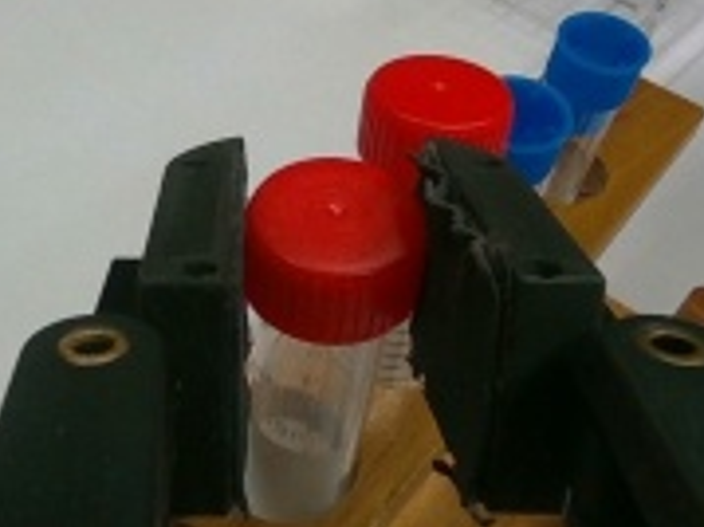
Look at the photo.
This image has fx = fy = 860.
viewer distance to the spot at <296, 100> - 32.2 centimeters
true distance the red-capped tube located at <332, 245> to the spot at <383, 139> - 1.8 centimeters
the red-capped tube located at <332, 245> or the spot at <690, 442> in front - the spot at <690, 442>
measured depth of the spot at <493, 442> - 7.8 centimeters
